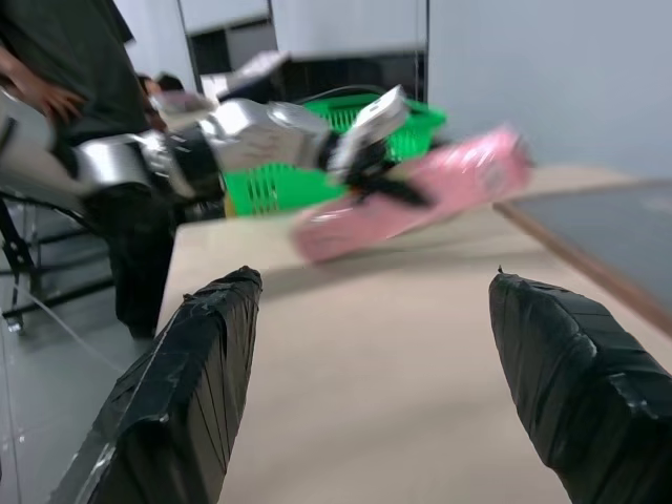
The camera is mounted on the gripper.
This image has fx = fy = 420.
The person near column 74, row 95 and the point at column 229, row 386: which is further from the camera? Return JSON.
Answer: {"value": "person near column 74, row 95"}
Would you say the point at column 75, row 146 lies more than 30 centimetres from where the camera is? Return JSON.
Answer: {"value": true}
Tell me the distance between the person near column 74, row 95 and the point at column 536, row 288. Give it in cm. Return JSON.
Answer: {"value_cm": 131.2}
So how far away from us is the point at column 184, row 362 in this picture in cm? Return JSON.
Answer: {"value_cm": 6.2}
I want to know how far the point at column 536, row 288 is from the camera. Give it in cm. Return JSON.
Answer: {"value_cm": 8.4}
